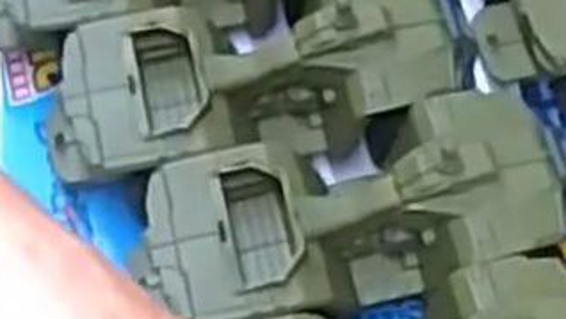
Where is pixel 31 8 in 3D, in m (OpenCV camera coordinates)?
(-0.115, -0.069, 0.593)

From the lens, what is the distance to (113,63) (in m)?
0.577

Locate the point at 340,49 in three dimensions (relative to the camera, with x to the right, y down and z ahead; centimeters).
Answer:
(2.6, -4.9, 56.7)

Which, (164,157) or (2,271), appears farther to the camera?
(164,157)

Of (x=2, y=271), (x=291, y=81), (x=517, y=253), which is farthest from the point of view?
(x=291, y=81)

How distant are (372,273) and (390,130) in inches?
2.64

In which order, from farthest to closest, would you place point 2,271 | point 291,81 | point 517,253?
point 291,81, point 517,253, point 2,271

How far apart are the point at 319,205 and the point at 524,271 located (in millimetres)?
90

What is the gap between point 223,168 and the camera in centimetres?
55.2

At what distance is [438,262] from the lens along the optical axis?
552 millimetres

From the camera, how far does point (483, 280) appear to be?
51.9cm

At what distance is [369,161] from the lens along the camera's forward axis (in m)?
0.595

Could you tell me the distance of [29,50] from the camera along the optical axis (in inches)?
23.47

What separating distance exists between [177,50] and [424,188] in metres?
0.139

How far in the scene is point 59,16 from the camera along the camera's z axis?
58.9 cm

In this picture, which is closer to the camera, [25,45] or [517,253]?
[517,253]

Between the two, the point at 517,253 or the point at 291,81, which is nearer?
the point at 517,253

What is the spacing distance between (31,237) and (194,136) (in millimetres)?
317

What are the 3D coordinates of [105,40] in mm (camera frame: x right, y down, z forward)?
(-80, -54, 586)

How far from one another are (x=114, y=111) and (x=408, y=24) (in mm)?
136

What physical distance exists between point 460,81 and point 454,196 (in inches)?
2.60

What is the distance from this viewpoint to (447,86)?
1.862 feet

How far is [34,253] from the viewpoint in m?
0.241
